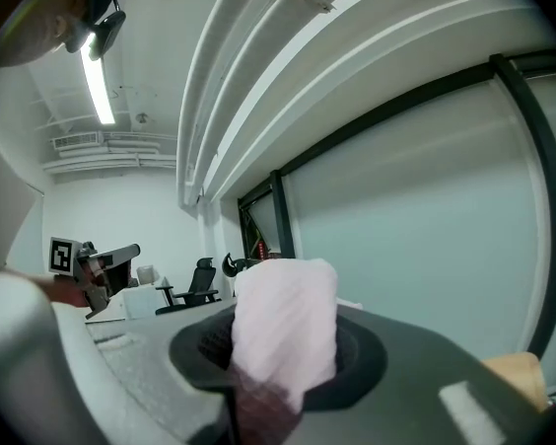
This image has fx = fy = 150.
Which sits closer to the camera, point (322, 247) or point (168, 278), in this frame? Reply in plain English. Point (322, 247), by the look of it.
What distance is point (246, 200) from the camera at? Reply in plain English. Point (246, 200) sits about 190.2 cm away.
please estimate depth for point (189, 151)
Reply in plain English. About 113.1 cm from the camera.
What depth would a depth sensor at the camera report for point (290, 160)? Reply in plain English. Roughly 119.1 cm from the viewpoint.
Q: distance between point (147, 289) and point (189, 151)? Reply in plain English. Straight line: 196.5 cm.
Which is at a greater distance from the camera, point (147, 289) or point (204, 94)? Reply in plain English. Point (147, 289) is further.
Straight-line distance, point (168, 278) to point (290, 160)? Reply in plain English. That's roughly 278.6 cm.
